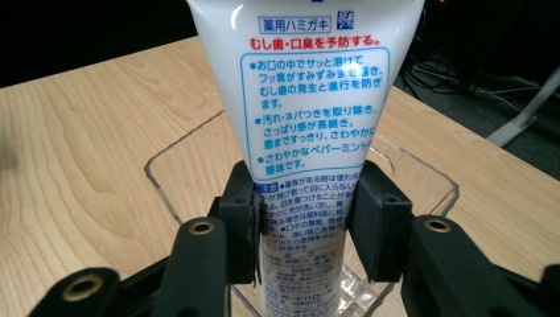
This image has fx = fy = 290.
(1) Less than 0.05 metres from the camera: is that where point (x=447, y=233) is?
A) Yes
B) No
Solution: B)
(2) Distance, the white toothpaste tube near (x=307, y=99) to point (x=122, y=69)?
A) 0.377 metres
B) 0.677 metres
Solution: A)
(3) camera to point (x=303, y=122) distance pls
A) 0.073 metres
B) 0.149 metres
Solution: A)
